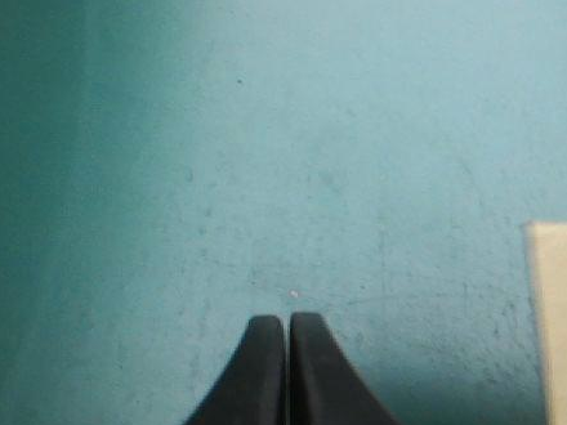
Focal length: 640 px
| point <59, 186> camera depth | 30.3 cm. |
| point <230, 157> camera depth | 34.2 cm. |
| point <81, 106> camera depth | 32.5 cm. |
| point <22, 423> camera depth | 25.5 cm. |
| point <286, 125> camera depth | 36.4 cm. |
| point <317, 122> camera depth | 37.3 cm. |
